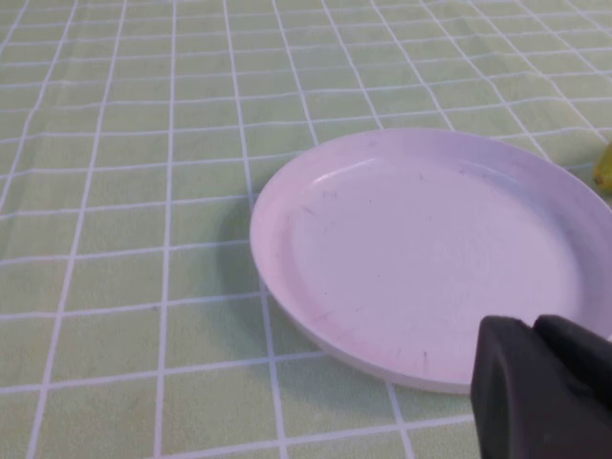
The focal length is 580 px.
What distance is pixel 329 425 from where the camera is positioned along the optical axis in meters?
0.23

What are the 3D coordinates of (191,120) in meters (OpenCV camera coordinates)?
(-0.077, -0.081, 0.401)

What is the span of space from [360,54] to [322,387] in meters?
0.32

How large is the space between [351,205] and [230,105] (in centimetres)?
14.1

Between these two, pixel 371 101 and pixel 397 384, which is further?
pixel 371 101

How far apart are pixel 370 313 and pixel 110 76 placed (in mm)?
299

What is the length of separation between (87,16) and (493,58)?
0.36m

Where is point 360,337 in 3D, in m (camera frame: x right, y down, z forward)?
(0.026, 0.045, 0.259)

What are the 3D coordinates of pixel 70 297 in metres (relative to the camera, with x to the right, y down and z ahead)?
(-0.111, 0.029, 0.279)

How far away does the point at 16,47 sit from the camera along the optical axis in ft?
1.59

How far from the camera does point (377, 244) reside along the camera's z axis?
303mm

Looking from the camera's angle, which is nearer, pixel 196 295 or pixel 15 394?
pixel 15 394

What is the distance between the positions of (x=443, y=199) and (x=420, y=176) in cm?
2.4

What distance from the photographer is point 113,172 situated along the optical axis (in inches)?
13.98

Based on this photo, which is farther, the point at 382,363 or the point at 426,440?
the point at 382,363

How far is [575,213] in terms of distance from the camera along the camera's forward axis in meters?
0.31

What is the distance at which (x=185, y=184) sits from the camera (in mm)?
347

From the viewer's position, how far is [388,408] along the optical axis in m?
0.23

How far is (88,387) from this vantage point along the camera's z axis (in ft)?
0.80

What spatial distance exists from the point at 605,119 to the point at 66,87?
386 mm

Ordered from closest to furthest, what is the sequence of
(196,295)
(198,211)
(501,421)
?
(501,421)
(196,295)
(198,211)

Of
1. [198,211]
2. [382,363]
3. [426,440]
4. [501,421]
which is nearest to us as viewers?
[501,421]

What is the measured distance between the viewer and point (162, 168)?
14.11 inches
